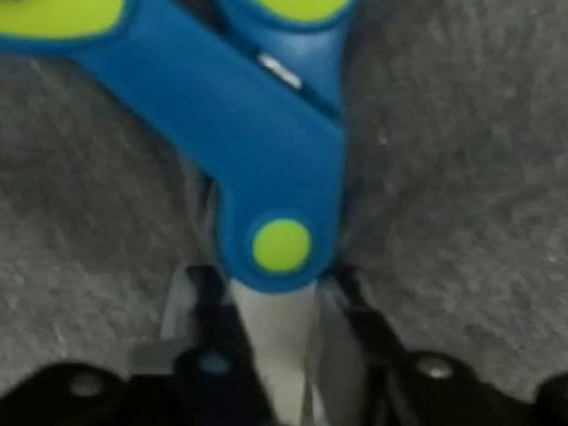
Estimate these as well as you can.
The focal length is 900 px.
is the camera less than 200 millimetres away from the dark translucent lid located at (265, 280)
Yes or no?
I don't see a dark translucent lid.
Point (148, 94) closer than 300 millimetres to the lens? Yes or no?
yes
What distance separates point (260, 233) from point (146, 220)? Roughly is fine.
about 34 millimetres
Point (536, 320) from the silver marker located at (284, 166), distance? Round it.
I can't answer that: there isn't a silver marker in the photo.
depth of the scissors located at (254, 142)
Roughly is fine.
about 148 millimetres
